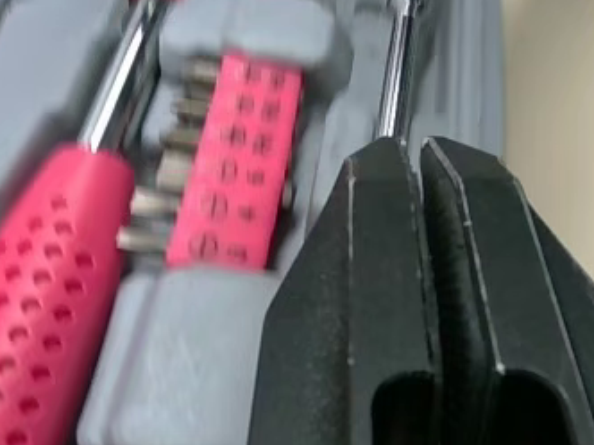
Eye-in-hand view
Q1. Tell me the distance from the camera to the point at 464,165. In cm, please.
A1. 7.9 cm.

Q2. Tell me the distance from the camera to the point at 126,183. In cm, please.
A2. 12.7 cm.

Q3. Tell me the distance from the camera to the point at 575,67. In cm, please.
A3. 16.7 cm.

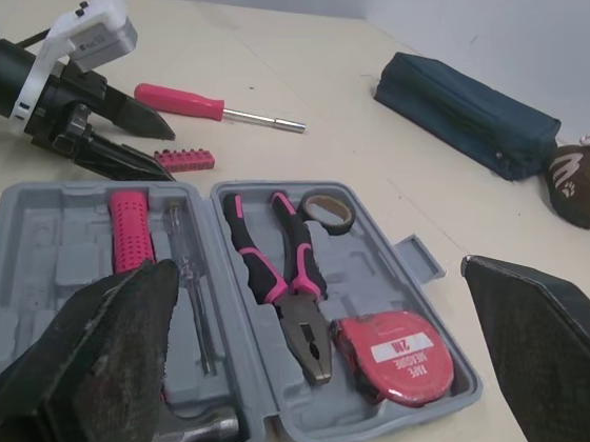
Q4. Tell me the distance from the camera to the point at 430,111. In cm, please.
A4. 53.5 cm.

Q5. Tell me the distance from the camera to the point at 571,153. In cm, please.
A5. 48.1 cm.

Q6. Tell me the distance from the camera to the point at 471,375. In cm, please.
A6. 22.5 cm.

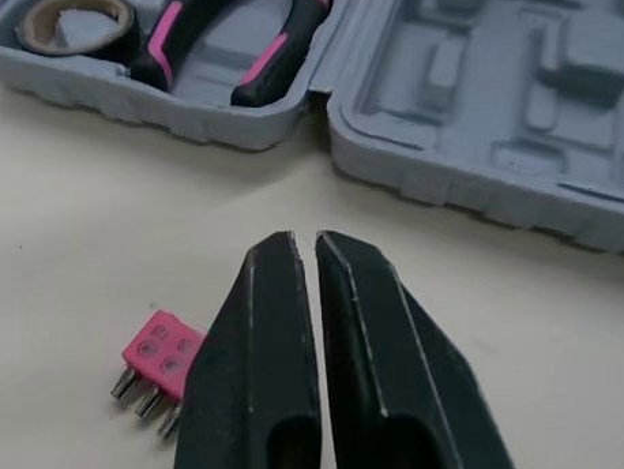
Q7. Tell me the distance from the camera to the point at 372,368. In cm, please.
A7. 6.1 cm.

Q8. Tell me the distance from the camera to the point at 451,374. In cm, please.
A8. 6.2 cm.

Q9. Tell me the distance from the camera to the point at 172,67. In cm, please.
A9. 20.1 cm.

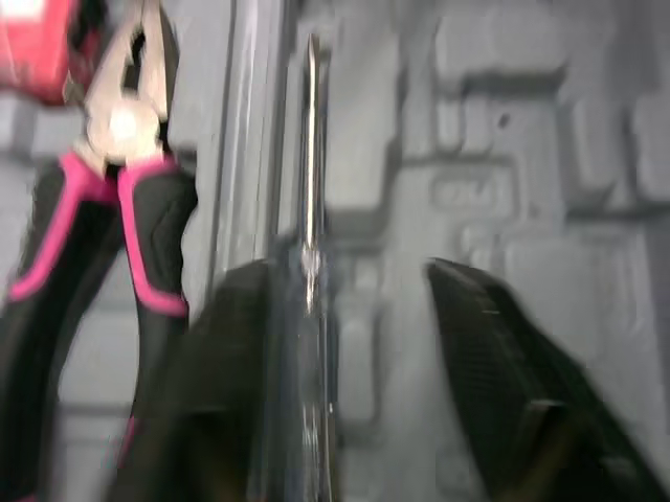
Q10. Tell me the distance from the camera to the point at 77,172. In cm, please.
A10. 11.1 cm.

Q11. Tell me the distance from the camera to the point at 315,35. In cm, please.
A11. 13.0 cm.

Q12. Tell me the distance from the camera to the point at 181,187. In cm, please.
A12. 11.0 cm.

